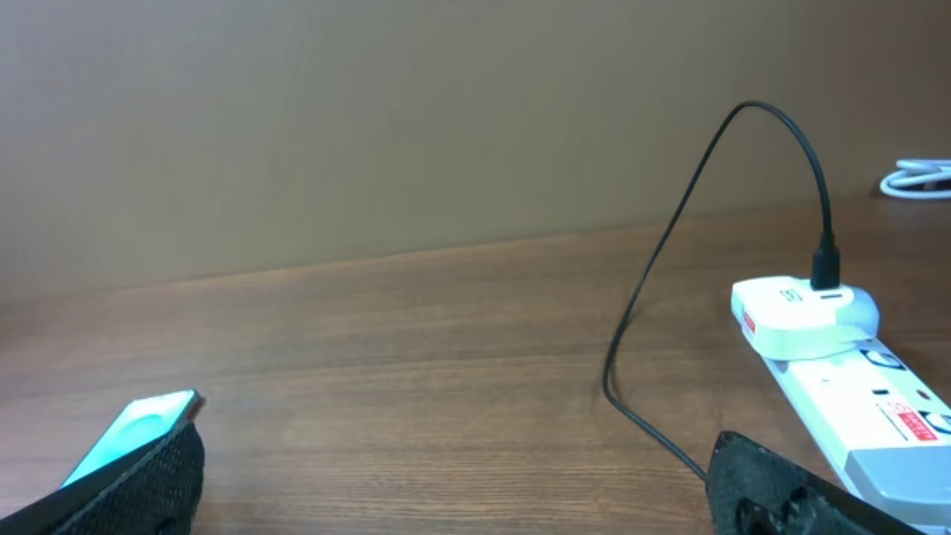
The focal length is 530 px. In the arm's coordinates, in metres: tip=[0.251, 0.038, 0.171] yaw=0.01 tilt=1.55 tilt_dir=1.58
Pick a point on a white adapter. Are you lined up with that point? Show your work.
White adapter: pixel (804, 324)
Where the gripper would land if it went straight down: below the picture
Offset right in the picture: about 0.185 m
Offset up in the picture: about 0.194 m
Picture right, in the arm's axes = (cos(yaw), sin(yaw)) = (cos(0.01), sin(0.01)) = (1.000, 0.010)
Picture up, in the arm's axes = (-sin(yaw), cos(yaw)) = (-0.010, 1.000)
Move = offset right * picture right + offset up * picture up = 0.185 * (1.000, 0.010) + 0.194 * (-0.010, 1.000) = (0.183, 0.196) m
New position = tip + move = (0.251, 0.038) + (0.183, 0.196) = (0.434, 0.234) m
Length of the move = sqrt(0.183^2 + 0.196^2) = 0.268 m
Lined up (within 0.02 m)? 0.268 >= 0.02, so no
